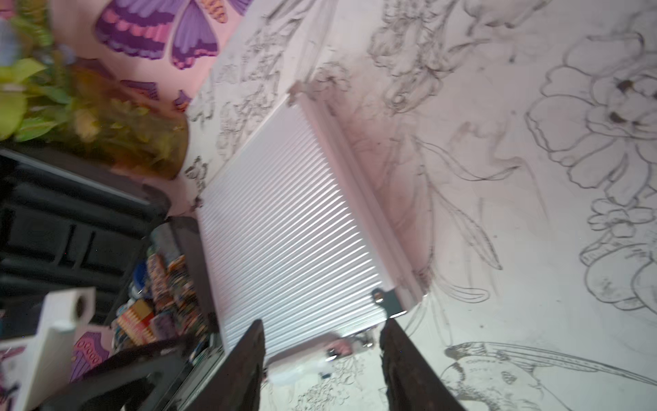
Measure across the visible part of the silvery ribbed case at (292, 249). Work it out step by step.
Real size ≈ 19.5 cm
Edge pixels: (247, 140), (328, 333)
Apparent size = √((328 - 247)² + (333 - 140)²) = 209 px
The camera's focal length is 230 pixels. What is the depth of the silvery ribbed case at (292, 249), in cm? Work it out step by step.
Distance = focal length · real size / apparent size = 230 · 19.5 / 209 = 21.5 cm
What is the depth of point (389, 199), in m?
0.221
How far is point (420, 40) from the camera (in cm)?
21.9
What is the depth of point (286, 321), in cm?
19.9
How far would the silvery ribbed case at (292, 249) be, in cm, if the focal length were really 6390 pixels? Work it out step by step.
Distance = focal length · real size / apparent size = 6390 · 19.5 / 209 = 596.2 cm
